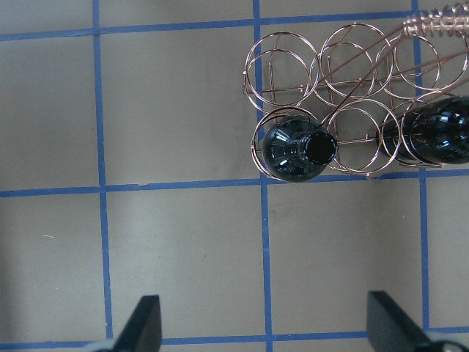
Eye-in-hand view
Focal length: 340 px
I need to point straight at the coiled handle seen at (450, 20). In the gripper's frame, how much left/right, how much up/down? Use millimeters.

To line the gripper up with the coiled handle seen at (450, 20) in its own frame, it should move 108 mm right and 143 mm up.

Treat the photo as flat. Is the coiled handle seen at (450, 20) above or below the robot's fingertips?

In the photo, the coiled handle seen at (450, 20) is above the robot's fingertips.

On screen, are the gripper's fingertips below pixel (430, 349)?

No.

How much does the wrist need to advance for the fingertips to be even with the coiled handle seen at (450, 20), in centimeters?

4.1 cm forward.

